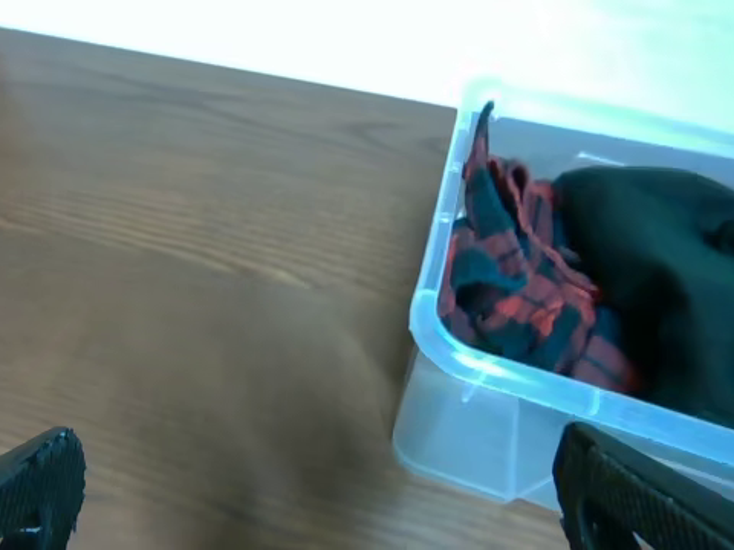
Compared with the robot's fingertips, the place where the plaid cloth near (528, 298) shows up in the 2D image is higher.
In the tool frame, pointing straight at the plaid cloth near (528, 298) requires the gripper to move down.
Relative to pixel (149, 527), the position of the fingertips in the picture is higher.
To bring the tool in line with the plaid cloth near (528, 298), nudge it right.
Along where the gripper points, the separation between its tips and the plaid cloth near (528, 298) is 6 inches.
